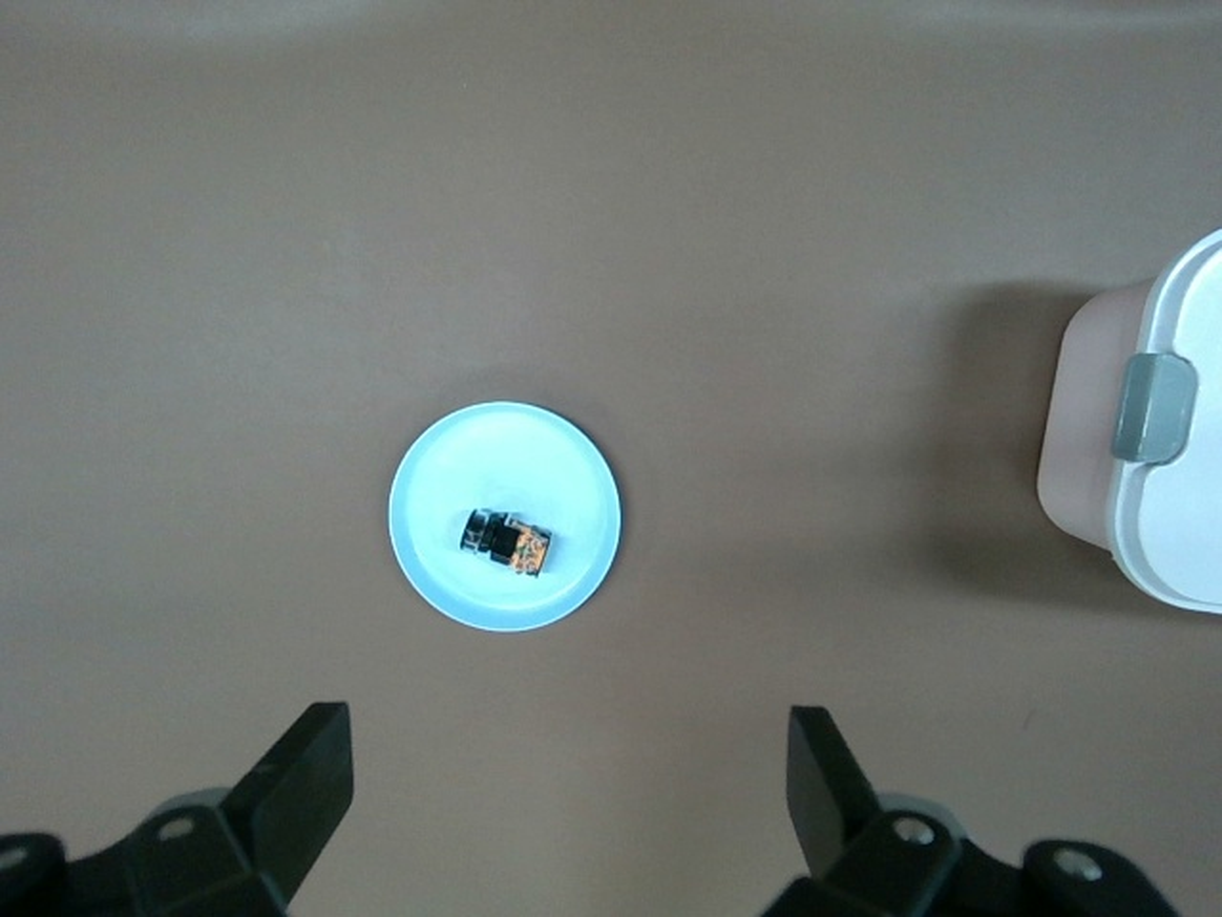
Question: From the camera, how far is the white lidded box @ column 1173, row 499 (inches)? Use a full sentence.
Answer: The camera's distance to the white lidded box @ column 1173, row 499 comes out to 17.6 inches.

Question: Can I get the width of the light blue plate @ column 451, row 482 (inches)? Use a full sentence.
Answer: The real width of the light blue plate @ column 451, row 482 is roughly 7.4 inches.

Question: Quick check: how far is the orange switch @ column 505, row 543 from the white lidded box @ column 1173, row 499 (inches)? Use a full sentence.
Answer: The distance of the orange switch @ column 505, row 543 from the white lidded box @ column 1173, row 499 is about 17.7 inches.

